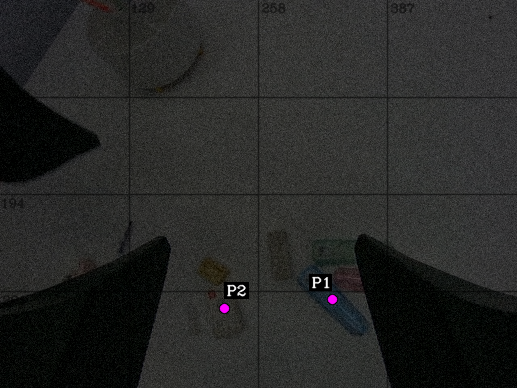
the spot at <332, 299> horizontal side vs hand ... Right
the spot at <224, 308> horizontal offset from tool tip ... Left by 4 centimetres
